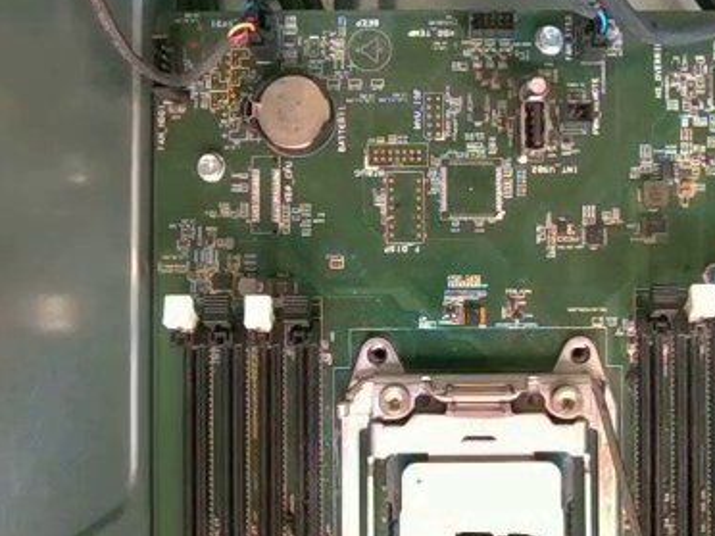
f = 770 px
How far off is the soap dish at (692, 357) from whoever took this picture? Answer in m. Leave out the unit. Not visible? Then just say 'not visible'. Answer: not visible
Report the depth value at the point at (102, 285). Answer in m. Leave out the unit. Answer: 0.197
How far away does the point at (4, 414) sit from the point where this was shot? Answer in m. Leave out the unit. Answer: 0.155
